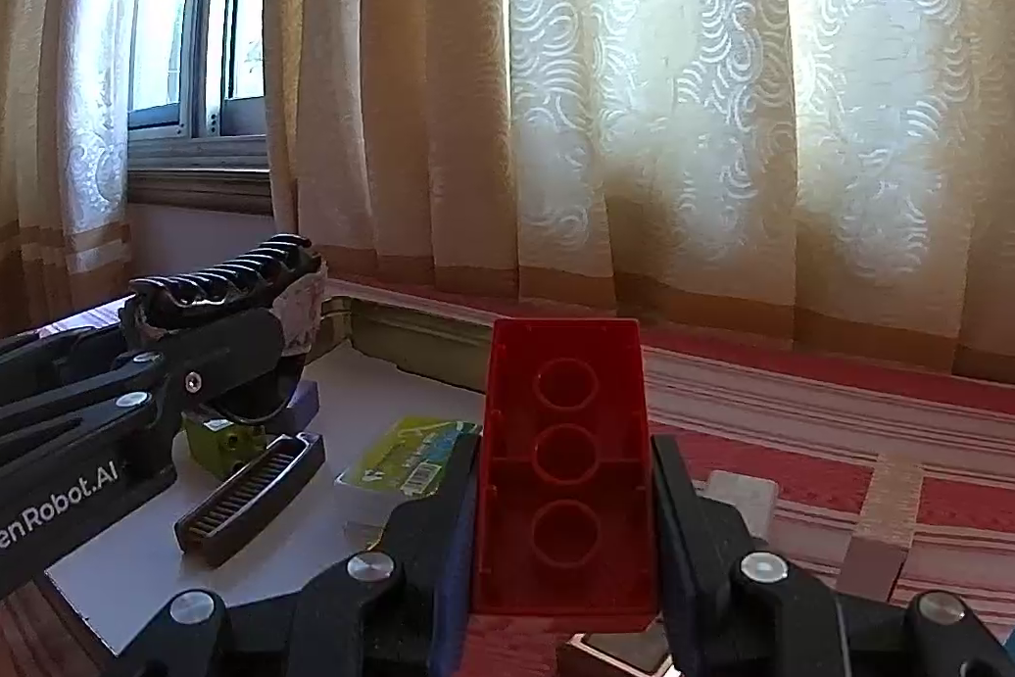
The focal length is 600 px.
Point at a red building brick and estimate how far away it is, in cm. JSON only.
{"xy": [566, 465], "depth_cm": 10.8}
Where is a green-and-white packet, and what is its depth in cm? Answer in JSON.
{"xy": [412, 456], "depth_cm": 26.1}
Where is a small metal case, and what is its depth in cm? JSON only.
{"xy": [618, 661], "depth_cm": 17.3}
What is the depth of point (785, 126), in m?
0.430
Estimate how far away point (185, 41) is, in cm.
79.5
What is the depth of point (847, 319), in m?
0.468
